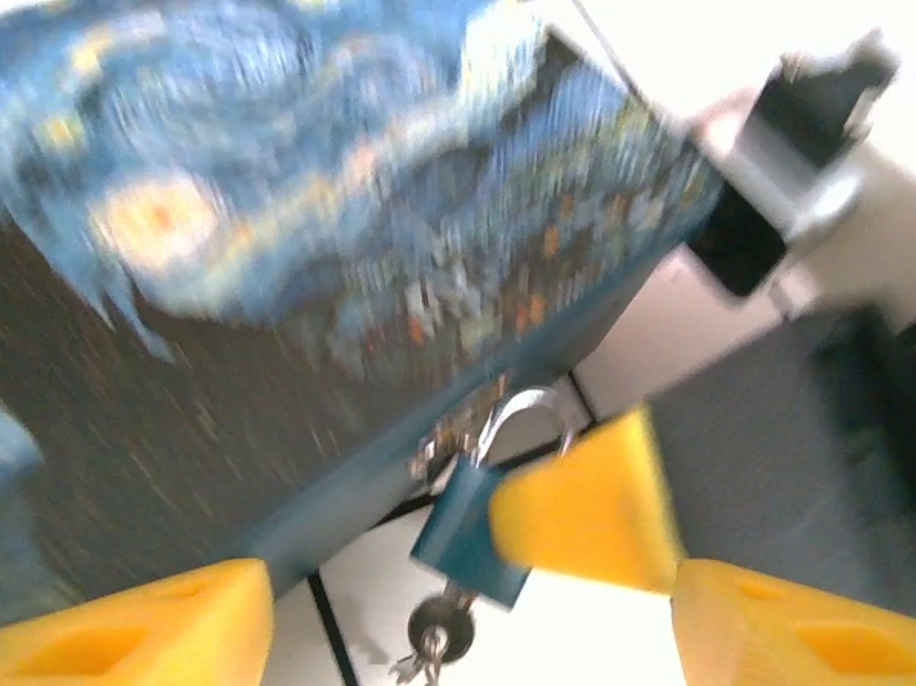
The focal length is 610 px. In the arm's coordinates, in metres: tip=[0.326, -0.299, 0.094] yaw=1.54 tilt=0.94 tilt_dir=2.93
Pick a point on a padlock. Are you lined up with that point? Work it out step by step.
Padlock: at (468, 533)
Spot straight below the gripper: (420, 612)
Gap right in the image ~ 0.006 m
Gap up in the image ~ 0.013 m
Image right, in the arm's axes = (cos(yaw), sin(yaw)) = (cos(1.54), sin(1.54)) = (0.031, 1.000)
Image up, in the arm's axes = (-sin(yaw), cos(yaw)) = (-1.000, 0.031)
Move = gap right * image right + gap up * image up = 0.006 * (0.031, 1.000) + 0.013 * (-1.000, 0.031) = (-0.013, 0.006) m
Target = tip + move = (0.326, -0.299) + (-0.013, 0.006) = (0.313, -0.293) m
Length of the move = sqrt((-0.013)**2 + 0.006**2) = 0.014 m
Lined up (within 0.02 m)? 0.014 < 0.02, so yes
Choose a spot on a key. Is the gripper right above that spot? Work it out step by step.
Key: at (436, 631)
Spot straight below the gripper: (420, 612)
Gap right in the image ~ 0.003 m
Gap up in the image ~ -0.004 m
Image right, in the arm's axes = (cos(yaw), sin(yaw)) = (cos(1.54), sin(1.54)) = (0.031, 1.000)
Image up, in the arm's axes = (-sin(yaw), cos(yaw)) = (-1.000, 0.031)
Move = gap right * image right + gap up * image up = 0.003 * (0.031, 1.000) + (-0.004) * (-1.000, 0.031) = (0.004, 0.003) m
Target = tip + move = (0.326, -0.299) + (0.004, 0.003) = (0.330, -0.296) m
Length of the move = sqrt(0.004**2 + 0.003**2) = 0.005 m
Lined up (within 0.02 m)? 0.005 < 0.02, so yes
